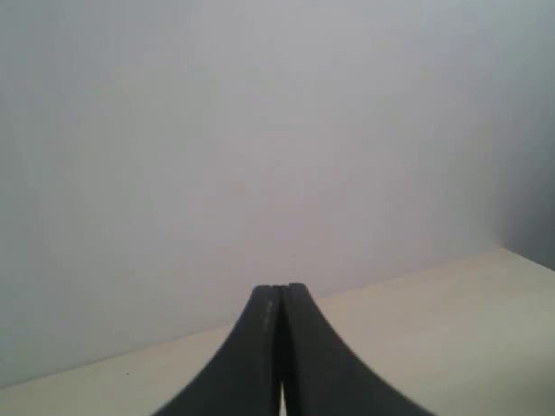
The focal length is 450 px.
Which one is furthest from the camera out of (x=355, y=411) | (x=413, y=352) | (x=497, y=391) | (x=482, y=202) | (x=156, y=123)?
(x=482, y=202)

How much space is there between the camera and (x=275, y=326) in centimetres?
10.0

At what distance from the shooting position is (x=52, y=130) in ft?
1.99

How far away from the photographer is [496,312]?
0.59 metres

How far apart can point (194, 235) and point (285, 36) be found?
313 millimetres

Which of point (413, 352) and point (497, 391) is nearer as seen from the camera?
point (497, 391)

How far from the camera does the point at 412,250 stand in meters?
0.73

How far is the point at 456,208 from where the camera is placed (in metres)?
0.72

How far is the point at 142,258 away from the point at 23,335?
20.8 cm

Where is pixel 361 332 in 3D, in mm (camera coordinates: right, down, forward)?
(111, 166, 605)

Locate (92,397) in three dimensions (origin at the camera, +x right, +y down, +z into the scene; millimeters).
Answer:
(-242, 247, 596)

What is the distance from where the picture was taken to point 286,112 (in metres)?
0.64

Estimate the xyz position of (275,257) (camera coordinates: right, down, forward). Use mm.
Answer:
(-3, 77, 698)

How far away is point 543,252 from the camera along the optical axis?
2.502 feet

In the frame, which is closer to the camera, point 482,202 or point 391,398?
point 391,398

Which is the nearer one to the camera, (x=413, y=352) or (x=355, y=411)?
(x=355, y=411)

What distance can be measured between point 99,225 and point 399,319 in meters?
0.44

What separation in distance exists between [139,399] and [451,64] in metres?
0.63

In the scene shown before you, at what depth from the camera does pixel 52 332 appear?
67.3 cm

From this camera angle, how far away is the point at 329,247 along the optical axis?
70.7cm

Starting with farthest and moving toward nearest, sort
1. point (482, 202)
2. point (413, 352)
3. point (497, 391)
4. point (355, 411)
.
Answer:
point (482, 202), point (413, 352), point (497, 391), point (355, 411)

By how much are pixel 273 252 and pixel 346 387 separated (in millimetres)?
621

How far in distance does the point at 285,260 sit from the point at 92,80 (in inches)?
14.86
